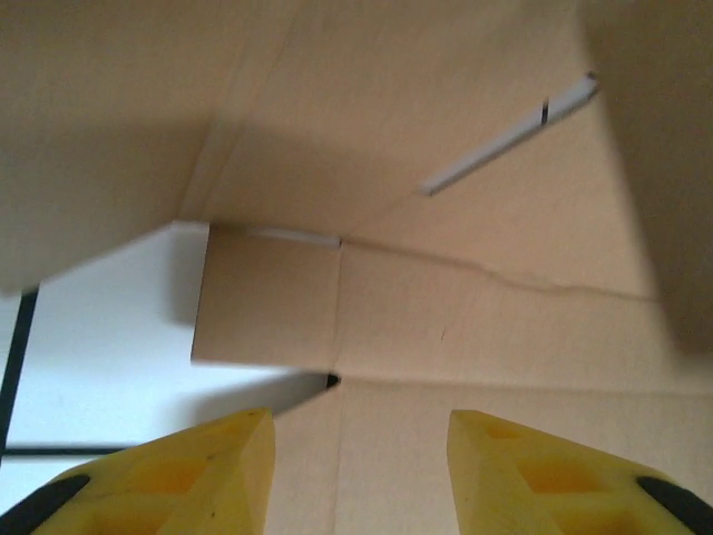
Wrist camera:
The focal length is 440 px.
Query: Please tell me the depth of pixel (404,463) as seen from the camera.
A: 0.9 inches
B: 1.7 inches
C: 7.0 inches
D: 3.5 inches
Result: C
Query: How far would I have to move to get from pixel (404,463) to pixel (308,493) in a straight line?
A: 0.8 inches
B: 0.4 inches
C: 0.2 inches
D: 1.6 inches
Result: D
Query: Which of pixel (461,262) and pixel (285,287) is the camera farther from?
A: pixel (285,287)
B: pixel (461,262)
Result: B
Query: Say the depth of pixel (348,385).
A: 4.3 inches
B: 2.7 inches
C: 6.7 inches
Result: C
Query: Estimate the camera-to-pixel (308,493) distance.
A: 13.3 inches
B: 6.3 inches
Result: B
